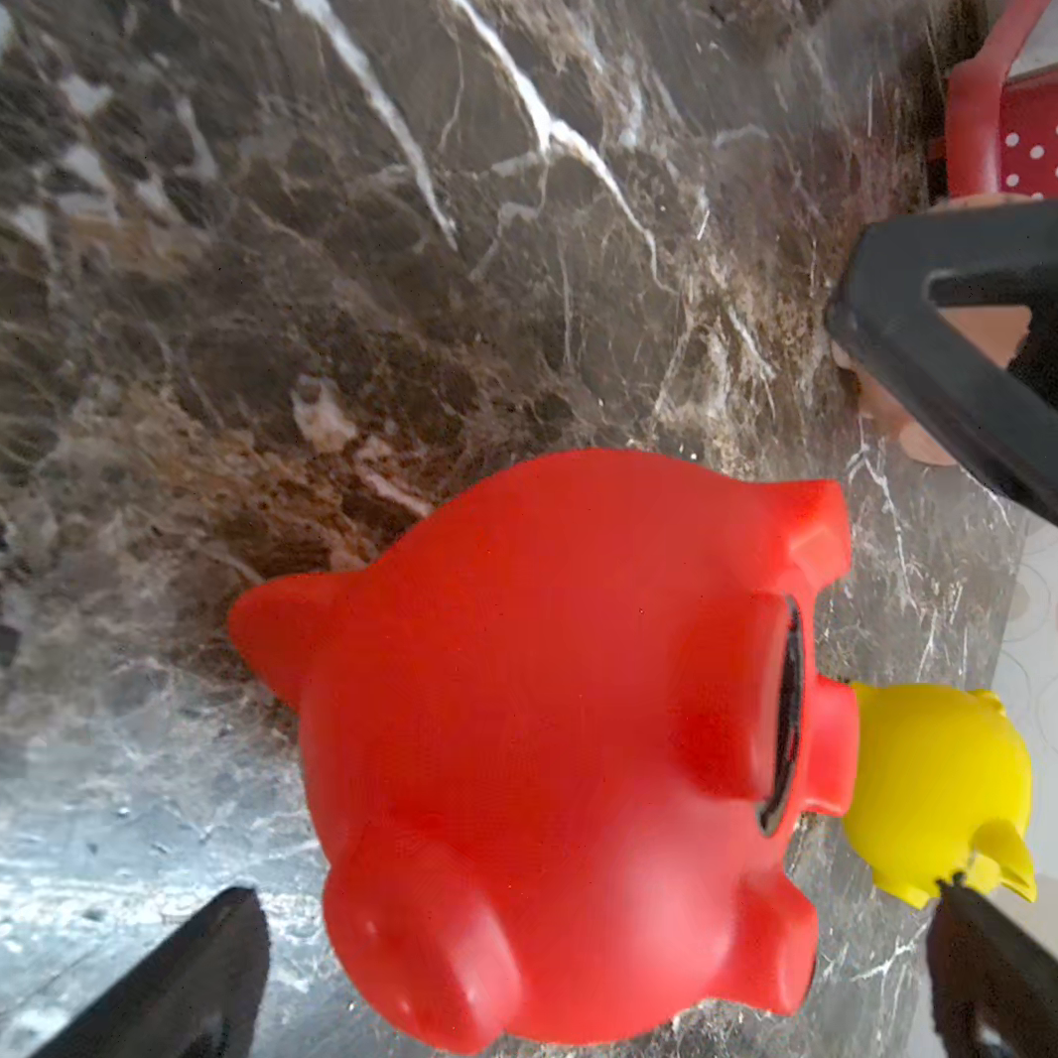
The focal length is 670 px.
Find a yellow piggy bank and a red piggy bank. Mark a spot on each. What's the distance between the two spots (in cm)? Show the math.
Yellow piggy bank: at (938, 777), depth: about 37.2 cm
Red piggy bank: at (556, 757), depth: about 9.4 cm
Gap in the image plane: about 21.8 cm
Depth gap = 37.2 - 9.4 = 27.8 cm
Total distance = sqrt(gap in the image plane^2 + depth gap^2) = sqrt(21.8^2 + 27.8^2) = 35.3 cm
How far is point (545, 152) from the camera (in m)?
0.19
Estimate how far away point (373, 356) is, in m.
0.16
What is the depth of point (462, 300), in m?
0.17
